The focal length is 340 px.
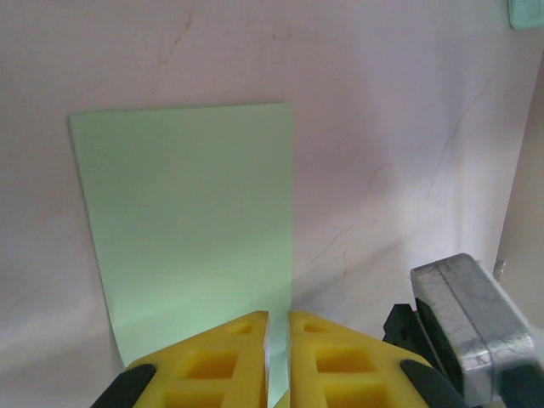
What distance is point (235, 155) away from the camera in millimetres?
154

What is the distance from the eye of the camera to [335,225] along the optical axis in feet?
0.730

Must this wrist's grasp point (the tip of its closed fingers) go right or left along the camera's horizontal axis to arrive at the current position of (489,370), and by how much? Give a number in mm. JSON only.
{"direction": "right", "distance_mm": 67}

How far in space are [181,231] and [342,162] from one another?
0.114m

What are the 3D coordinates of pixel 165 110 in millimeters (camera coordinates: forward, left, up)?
(128, 41, 35)

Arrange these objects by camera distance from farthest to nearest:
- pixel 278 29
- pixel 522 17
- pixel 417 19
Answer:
1. pixel 522 17
2. pixel 417 19
3. pixel 278 29

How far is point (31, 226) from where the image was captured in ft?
0.351

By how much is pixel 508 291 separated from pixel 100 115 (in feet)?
2.514

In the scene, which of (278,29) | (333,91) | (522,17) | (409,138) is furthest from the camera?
(522,17)

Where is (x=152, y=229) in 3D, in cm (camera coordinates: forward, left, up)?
(13.6, 4.9, -1.1)

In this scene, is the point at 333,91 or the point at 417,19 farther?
the point at 417,19

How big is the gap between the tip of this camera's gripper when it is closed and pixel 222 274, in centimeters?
7.7

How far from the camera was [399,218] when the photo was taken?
0.935ft

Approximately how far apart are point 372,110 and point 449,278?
131 millimetres

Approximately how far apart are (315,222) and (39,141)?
0.147 meters

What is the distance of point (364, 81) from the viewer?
0.207 m

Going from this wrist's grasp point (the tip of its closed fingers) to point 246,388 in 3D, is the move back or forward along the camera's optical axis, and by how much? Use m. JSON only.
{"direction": "back", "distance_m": 0.036}

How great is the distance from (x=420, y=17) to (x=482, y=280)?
0.198m

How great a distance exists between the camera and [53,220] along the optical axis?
111mm

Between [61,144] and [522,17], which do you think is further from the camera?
[522,17]

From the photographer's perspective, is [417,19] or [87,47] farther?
[417,19]

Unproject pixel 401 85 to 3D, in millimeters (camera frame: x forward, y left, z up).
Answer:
(238, -92, 85)

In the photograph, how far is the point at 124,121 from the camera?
119 millimetres

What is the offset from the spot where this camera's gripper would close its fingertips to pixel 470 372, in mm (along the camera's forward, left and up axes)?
(13, -62, -20)

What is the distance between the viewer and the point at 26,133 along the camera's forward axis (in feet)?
0.330

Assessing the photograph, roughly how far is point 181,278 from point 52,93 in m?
0.088

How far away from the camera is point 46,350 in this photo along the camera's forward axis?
119 mm
